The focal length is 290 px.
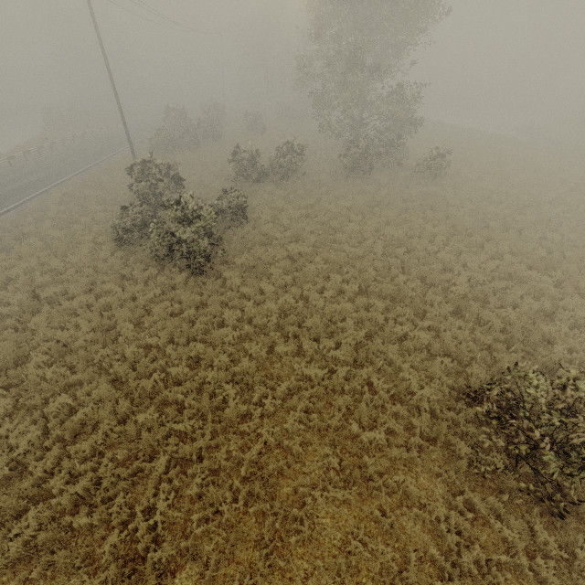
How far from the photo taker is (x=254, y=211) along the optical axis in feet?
61.4

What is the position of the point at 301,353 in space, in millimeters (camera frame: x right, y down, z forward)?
(289, 2021, 9727)

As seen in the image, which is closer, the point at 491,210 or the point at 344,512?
the point at 344,512

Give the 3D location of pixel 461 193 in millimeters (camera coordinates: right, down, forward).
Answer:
(11333, -6665, 19656)

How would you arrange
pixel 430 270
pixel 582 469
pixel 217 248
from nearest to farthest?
pixel 582 469 → pixel 430 270 → pixel 217 248

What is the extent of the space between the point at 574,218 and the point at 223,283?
1996 centimetres

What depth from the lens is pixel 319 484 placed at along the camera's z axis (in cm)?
671

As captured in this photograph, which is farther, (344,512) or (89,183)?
(89,183)

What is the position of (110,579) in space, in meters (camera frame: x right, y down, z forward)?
(-3.26, 5.12, 5.23)

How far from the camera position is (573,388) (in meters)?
5.83

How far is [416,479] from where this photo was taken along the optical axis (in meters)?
6.76

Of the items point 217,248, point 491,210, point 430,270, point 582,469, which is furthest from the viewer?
point 491,210

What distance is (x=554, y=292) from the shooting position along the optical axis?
36.9 feet

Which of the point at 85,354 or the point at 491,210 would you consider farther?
the point at 491,210

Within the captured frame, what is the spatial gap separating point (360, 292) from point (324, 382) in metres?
4.93

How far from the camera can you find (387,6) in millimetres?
18250

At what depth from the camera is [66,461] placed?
6855 millimetres

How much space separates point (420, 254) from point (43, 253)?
1823 centimetres

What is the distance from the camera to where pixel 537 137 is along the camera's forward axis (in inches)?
1369

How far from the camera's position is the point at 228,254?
14070 millimetres

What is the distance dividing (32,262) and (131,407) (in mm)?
10986
